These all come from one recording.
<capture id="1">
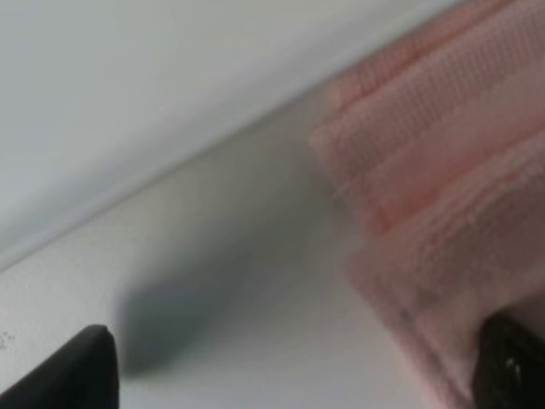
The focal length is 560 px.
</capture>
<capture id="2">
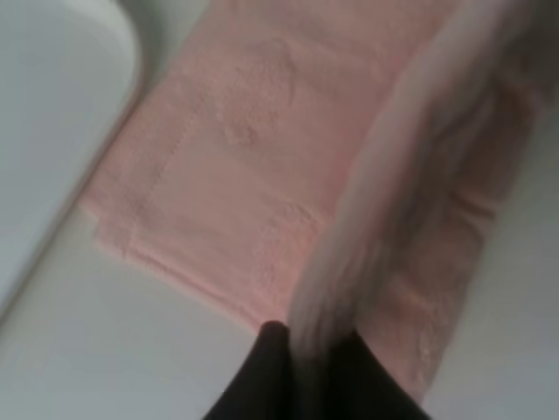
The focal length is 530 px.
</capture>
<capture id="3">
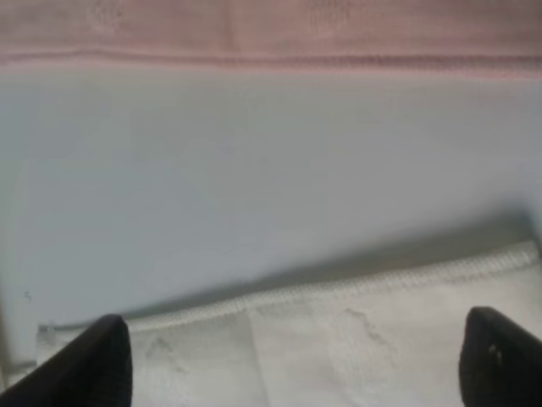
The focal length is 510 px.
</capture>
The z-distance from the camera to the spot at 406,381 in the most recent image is 205mm.
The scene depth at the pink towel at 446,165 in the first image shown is 117mm.
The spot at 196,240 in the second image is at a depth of 199mm.
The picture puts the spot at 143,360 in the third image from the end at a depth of 128mm.
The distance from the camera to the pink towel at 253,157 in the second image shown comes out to 203mm.
